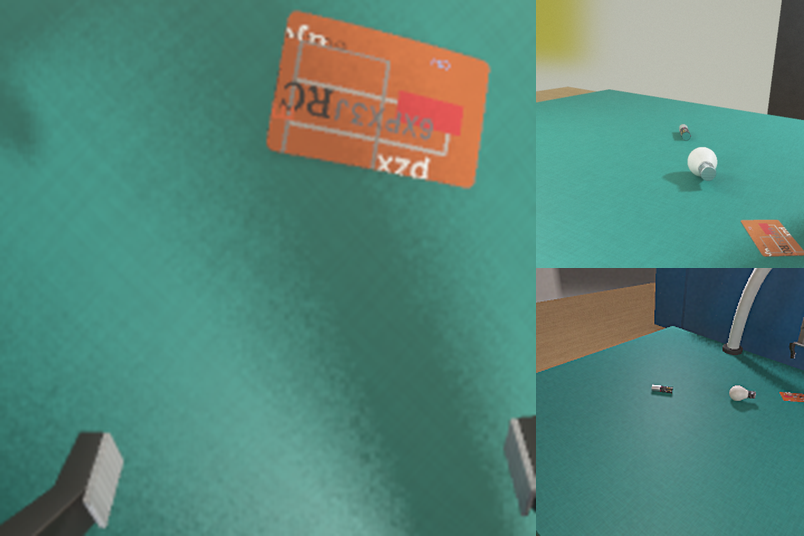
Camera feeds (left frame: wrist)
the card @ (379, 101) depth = 213 millimetres
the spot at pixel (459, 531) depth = 247 millimetres
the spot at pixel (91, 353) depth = 208 millimetres
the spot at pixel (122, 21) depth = 194 millimetres
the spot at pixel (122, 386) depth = 211 millimetres
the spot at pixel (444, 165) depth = 221 millimetres
